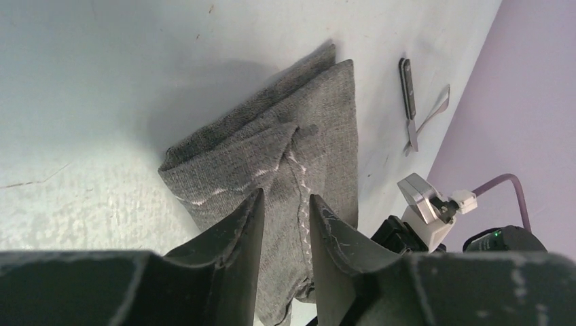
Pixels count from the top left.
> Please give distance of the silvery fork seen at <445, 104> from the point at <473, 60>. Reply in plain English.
~157 mm
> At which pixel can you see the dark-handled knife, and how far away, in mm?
<407, 89>, 348 mm
